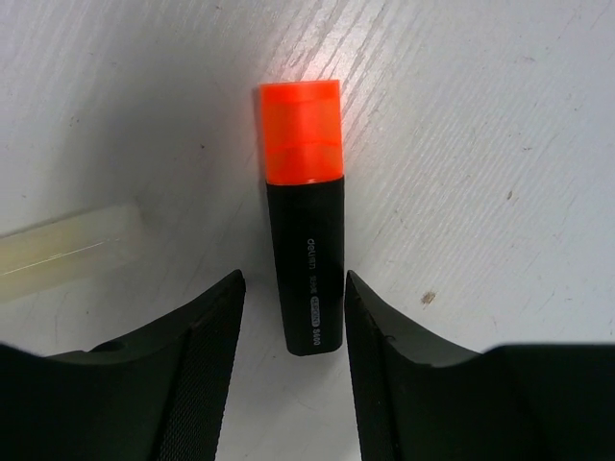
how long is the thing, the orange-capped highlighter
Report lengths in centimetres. 9.9
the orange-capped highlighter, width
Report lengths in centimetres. 2.6
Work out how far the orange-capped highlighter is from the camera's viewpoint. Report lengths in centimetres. 11.8
